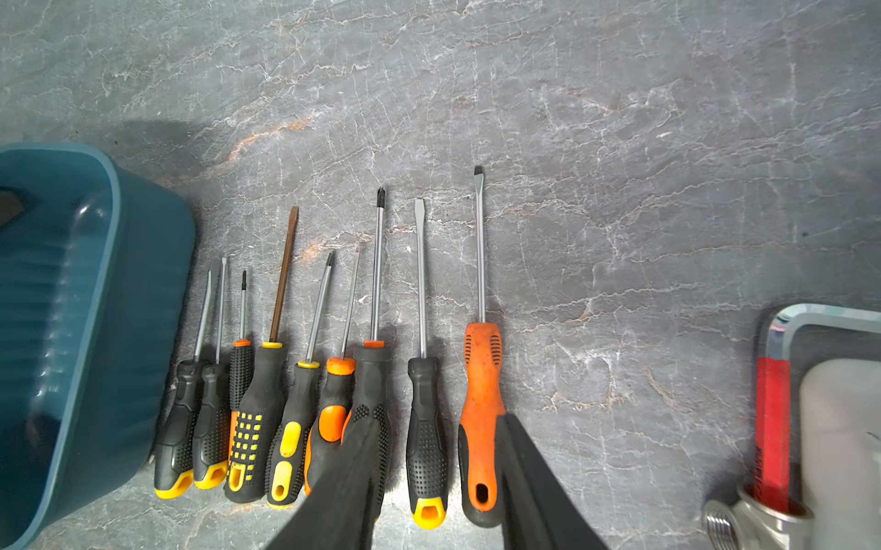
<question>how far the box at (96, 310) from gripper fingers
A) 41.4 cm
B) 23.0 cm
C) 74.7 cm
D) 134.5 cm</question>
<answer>B</answer>
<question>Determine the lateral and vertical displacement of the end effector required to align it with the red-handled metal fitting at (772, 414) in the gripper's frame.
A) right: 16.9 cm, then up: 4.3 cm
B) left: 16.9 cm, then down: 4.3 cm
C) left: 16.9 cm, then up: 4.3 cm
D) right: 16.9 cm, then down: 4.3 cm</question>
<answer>D</answer>
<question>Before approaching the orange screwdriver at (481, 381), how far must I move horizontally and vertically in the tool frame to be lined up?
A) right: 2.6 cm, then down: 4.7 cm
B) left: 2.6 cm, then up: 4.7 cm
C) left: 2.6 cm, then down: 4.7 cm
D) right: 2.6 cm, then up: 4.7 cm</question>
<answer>A</answer>
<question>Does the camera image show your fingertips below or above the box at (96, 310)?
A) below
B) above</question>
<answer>A</answer>
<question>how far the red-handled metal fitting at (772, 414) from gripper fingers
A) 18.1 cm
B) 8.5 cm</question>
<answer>A</answer>
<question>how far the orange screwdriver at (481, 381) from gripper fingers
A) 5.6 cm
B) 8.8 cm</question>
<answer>B</answer>
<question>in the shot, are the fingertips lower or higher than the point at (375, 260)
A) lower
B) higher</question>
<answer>A</answer>
